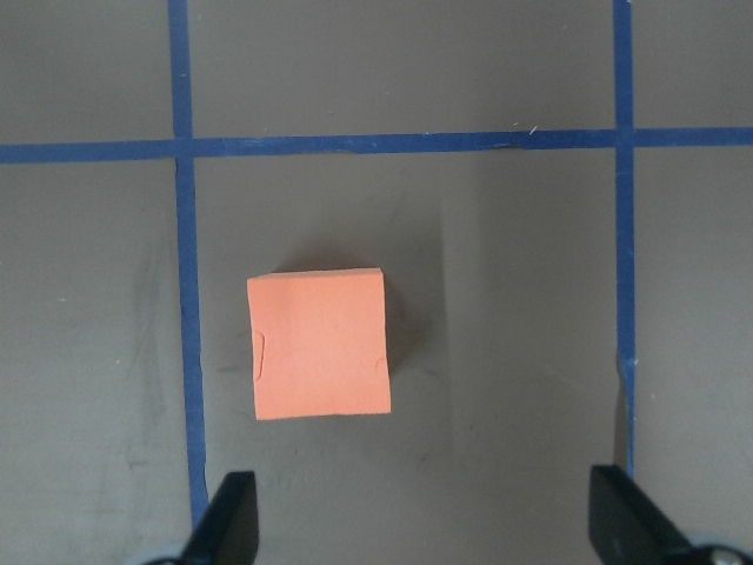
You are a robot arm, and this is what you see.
lateral correction for the orange block at pixel (318, 320): left
jaw tips to the orange block at pixel (318, 320) forward along the tool axis: 0.081m
